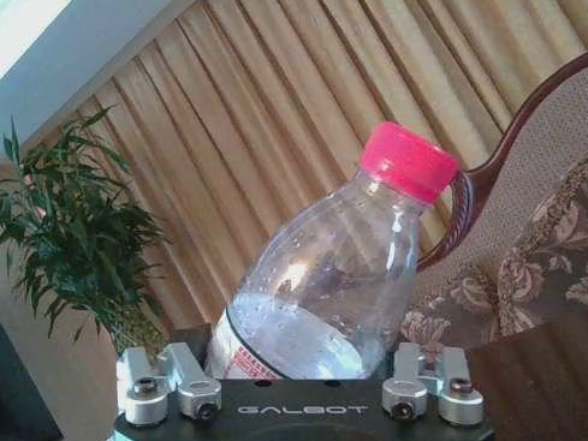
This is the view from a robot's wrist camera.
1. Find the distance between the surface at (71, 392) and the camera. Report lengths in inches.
103 in
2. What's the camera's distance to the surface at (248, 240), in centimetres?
260 cm
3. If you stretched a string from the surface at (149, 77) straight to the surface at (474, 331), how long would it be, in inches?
83 in
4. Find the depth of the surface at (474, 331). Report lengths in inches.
59 in
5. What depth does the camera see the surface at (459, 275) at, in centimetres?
159 cm
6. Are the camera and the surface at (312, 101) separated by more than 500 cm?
no
